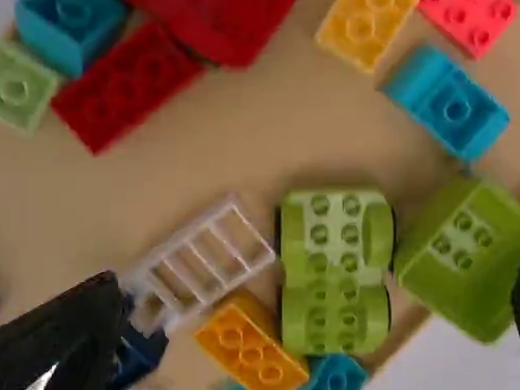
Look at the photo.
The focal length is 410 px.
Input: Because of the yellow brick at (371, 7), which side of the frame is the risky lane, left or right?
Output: right
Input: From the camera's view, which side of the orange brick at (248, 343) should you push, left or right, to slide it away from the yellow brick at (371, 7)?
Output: right
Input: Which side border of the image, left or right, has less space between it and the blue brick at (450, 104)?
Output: right
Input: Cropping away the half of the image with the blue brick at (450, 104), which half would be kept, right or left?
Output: left
